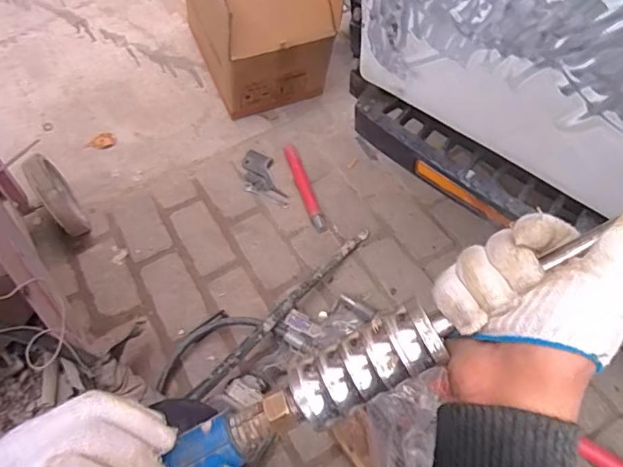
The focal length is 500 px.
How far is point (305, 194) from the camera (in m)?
1.11
